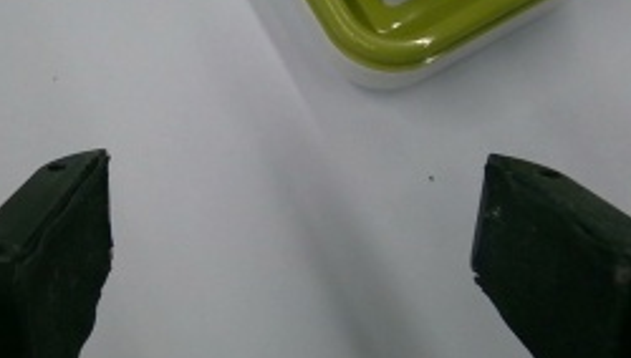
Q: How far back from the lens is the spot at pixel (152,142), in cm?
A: approximately 19 cm
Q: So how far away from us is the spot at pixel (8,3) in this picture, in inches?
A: approximately 8 in
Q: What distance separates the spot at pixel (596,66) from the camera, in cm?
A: approximately 19 cm
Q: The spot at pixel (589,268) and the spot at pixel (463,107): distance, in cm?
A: approximately 12 cm
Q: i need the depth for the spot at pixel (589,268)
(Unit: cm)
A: approximately 8 cm
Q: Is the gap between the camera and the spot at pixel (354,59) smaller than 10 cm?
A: no
